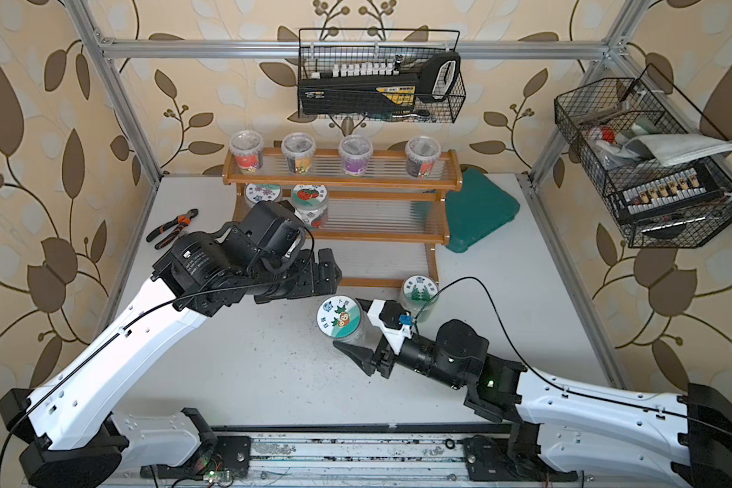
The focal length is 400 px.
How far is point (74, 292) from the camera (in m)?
0.878
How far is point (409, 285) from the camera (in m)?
0.897
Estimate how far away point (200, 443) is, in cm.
63.6
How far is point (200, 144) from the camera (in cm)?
116.6
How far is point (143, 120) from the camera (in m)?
1.126
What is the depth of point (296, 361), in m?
0.877
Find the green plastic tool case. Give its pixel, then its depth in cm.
(476, 209), 76.4 cm
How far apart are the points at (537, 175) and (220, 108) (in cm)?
96.1
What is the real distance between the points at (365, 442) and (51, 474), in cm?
57.3
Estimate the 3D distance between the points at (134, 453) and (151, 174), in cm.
89.3
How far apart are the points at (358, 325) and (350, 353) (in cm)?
4.9
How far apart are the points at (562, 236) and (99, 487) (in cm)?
120.1
